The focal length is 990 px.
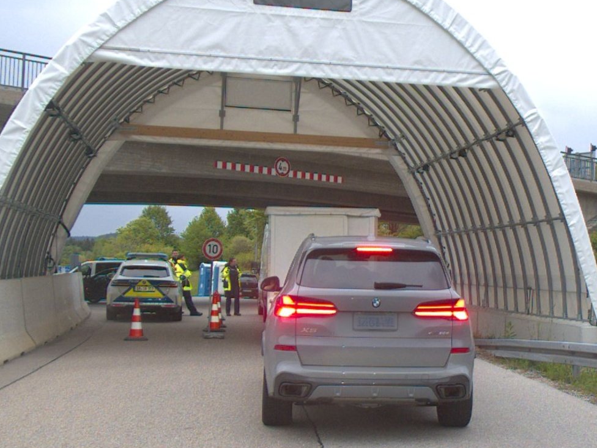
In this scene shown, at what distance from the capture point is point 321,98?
26400mm

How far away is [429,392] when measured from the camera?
27.6 feet

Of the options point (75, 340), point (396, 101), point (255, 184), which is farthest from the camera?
point (255, 184)

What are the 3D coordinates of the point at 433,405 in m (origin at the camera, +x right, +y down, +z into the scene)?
(1.27, 1.64, 9.25)

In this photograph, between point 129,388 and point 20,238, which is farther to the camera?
point 20,238

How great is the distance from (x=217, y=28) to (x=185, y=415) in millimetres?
7751

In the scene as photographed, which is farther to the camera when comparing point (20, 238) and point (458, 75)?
point (20, 238)

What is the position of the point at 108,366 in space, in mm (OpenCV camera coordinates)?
(-2713, 1950, 14534)

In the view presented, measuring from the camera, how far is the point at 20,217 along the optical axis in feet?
64.6

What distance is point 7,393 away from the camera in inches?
457

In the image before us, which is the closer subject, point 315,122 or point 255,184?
point 315,122

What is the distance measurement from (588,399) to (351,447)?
4.25 meters

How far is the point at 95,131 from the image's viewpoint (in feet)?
77.0

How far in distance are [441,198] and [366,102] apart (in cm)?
309

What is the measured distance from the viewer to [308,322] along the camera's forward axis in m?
8.57

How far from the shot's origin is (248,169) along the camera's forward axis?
38.9 m

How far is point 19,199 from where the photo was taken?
19.0 meters

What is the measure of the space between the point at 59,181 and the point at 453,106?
8861mm

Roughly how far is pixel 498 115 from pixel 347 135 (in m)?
8.22

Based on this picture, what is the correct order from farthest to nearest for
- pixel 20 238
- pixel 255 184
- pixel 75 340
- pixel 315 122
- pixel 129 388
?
pixel 255 184
pixel 315 122
pixel 20 238
pixel 75 340
pixel 129 388

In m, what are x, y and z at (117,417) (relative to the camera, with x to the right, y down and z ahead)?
(-1.76, 1.81, 9.87)

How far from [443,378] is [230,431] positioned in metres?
1.99

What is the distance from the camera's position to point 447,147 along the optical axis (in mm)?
22761
